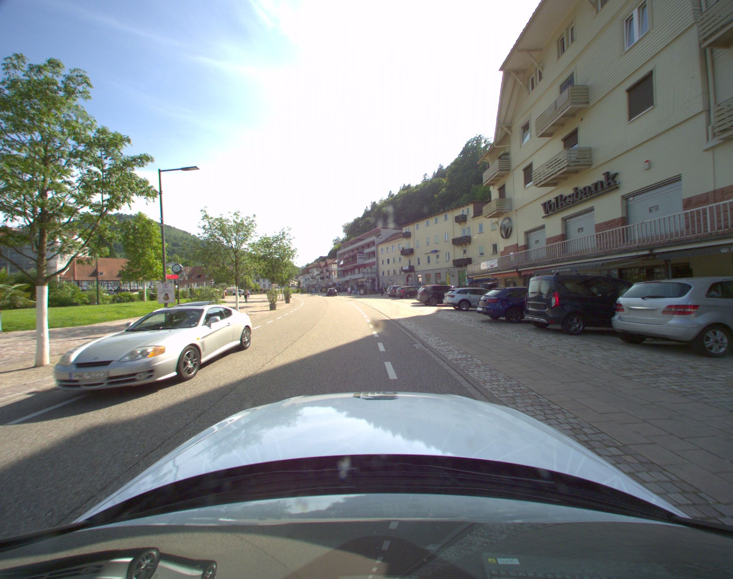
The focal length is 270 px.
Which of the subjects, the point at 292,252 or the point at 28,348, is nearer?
the point at 28,348

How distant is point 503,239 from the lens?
24.7 meters

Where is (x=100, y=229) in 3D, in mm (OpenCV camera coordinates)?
(-7366, -1556, 7461)

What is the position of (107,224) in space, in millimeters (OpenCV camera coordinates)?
(-7239, -1721, 7514)

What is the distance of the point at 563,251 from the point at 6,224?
23.0m

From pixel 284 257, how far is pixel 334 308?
9455 mm

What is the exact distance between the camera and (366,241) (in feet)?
255

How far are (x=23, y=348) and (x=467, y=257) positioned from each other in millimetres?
47346

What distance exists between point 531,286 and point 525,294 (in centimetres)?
43

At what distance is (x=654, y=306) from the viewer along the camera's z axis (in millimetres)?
5843

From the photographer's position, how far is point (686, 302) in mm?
5419

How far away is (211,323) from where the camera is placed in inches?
235

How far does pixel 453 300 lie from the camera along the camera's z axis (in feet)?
56.9

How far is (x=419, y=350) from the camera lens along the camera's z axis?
6707 millimetres

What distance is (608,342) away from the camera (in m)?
6.95

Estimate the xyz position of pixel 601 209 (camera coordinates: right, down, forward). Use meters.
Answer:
(12.15, -4.08, 14.51)

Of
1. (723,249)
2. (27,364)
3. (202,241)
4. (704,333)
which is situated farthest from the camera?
(202,241)

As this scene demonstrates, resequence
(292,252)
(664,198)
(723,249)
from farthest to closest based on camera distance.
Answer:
(292,252) → (664,198) → (723,249)

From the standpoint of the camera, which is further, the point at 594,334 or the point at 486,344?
the point at 594,334

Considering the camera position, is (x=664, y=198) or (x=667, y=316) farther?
(x=664, y=198)

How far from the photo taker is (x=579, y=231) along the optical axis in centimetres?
1629

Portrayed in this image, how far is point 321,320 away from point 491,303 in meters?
7.93

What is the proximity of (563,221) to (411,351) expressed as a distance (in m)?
16.5
